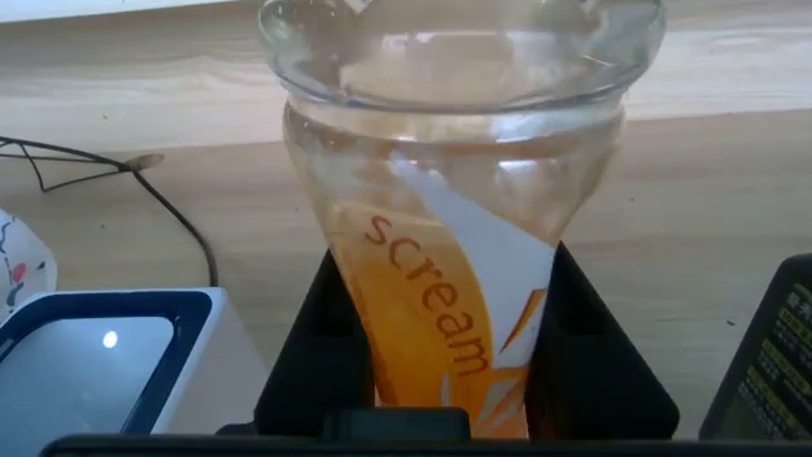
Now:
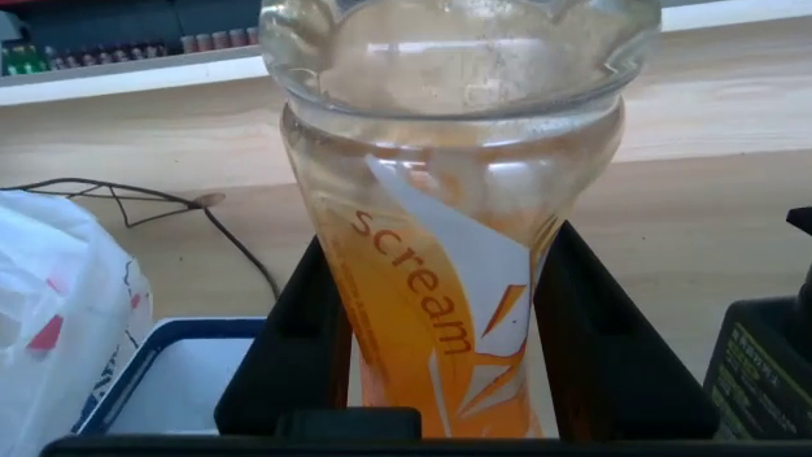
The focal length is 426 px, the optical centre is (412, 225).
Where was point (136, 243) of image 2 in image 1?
[51, 209]
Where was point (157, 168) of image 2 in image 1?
[81, 124]
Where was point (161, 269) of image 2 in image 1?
[77, 238]
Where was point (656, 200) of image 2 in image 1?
[645, 161]
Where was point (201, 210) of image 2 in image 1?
[131, 173]
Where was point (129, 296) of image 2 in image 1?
[6, 266]
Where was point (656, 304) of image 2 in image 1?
[652, 272]
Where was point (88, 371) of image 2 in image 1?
out of view
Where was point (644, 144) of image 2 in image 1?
[635, 102]
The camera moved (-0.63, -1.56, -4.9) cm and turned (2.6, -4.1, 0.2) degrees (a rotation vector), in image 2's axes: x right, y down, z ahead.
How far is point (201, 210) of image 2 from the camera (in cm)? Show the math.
Match in image 1: (131, 173)
Lens distortion: small
Without the rotation = (131, 173) rotated by (-2.6, 4.1, -0.2) degrees = (174, 195)
Disparity in x = 174 - 201 = -27 px
Pixels from centre = 174 - 412 = -238 px
Depth = (focal length × move right - pixels from centre × move ahead) / disparity = (426 × (-0.63) - (-238) × (-4.9)) / (-27) = (-268.38 - 1166.2) / (-27) = -1434.58 / (-27) = 53.1 cm
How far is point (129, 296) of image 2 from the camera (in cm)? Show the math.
Match in image 1: (6, 266)
Lens distortion: small
Without the rotation = (6, 266) rotated by (-2.6, 4.1, -0.2) degrees = (59, 284)
Disparity in x = 59 - 129 = -70 px
Pixels from centre = 59 - 412 = -353 px
Depth = (focal length × move right - pixels from centre × move ahead) / disparity = (426 × (-0.63) - (-353) × (-4.9)) / (-70) = (-268.38 - 1729.7) / (-70) = -1998.08 / (-70) = 28.5 cm
